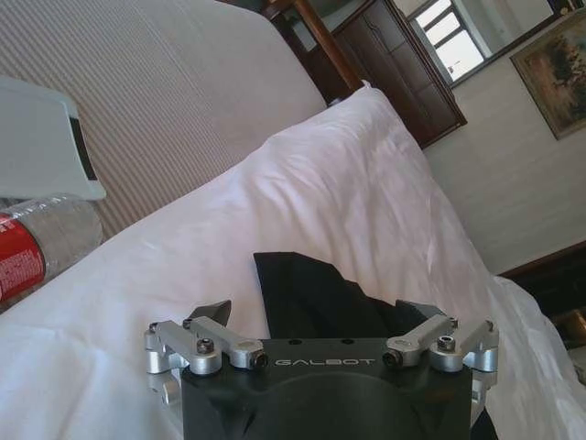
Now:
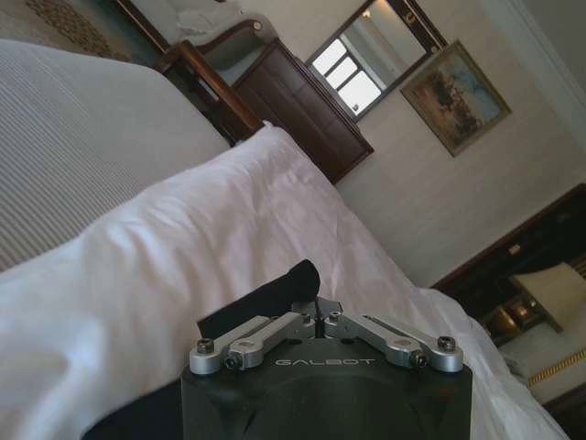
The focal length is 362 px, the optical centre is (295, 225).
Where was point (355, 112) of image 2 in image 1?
[452, 77]
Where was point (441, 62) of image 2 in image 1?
[569, 28]
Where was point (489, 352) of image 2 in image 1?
[559, 353]
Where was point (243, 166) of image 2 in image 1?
[351, 128]
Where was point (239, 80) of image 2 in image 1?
[335, 31]
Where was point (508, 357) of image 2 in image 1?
[575, 363]
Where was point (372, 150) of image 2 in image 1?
[464, 122]
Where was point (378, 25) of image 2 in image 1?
out of view
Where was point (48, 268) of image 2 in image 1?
[228, 212]
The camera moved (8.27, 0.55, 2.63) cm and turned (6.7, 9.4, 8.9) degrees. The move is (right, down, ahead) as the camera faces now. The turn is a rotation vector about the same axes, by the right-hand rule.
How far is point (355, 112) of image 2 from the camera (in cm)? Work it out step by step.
Match in image 1: (452, 77)
Lens distortion: small
Corrected for the turn = (452, 77) rotated by (-6.7, -9.4, -8.9) degrees = (362, 114)
Disparity in x = 362 - 355 = 7 px, too small to triangulate
Estimated depth: about 327.9 cm
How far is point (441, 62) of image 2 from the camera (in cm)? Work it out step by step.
Match in image 1: (569, 28)
Lens distortion: small
Corrected for the turn = (569, 28) rotated by (-6.7, -9.4, -8.9) degrees = (449, 65)
Disparity in x = 449 - 441 = 8 px, too small to triangulate
Estimated depth: about 311.2 cm
